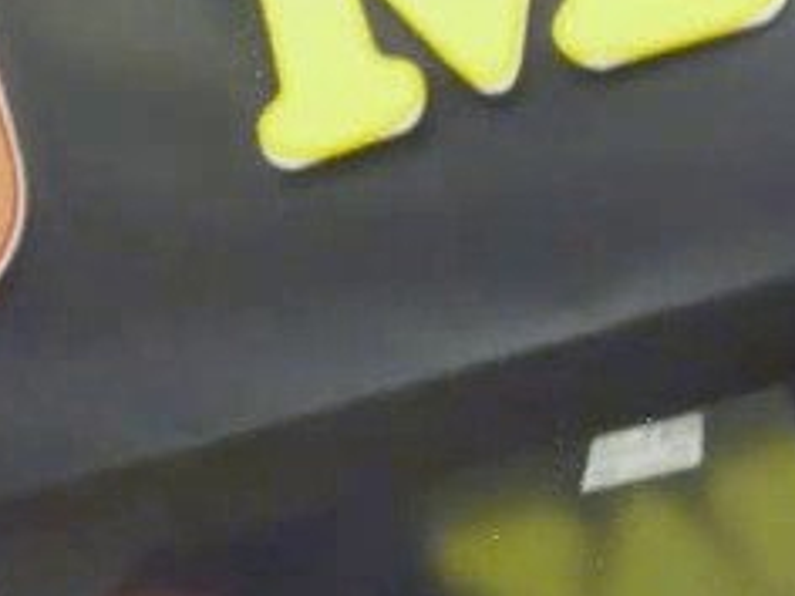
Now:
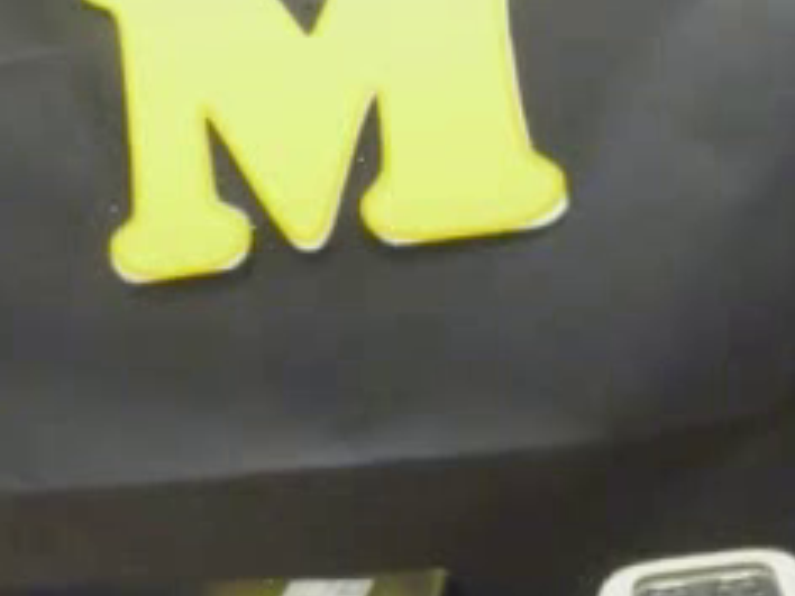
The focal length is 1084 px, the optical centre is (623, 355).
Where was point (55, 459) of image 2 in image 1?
[230, 396]
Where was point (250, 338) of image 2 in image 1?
[439, 210]
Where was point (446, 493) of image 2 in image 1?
[706, 344]
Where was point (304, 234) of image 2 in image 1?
[489, 74]
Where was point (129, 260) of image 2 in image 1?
[283, 143]
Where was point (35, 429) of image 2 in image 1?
[200, 364]
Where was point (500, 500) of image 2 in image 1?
[776, 350]
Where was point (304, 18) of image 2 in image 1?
out of view
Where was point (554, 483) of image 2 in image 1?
out of view
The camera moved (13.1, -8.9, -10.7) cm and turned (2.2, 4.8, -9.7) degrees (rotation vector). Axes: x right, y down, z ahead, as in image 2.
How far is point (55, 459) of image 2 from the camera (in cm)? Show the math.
In image 1: (230, 396)
Lens distortion: too large to triangulate
Estimated depth ≈ 80.0 cm
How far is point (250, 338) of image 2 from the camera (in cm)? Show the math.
In image 1: (439, 210)
Lens distortion: too large to triangulate
Estimated depth ≈ 78.9 cm
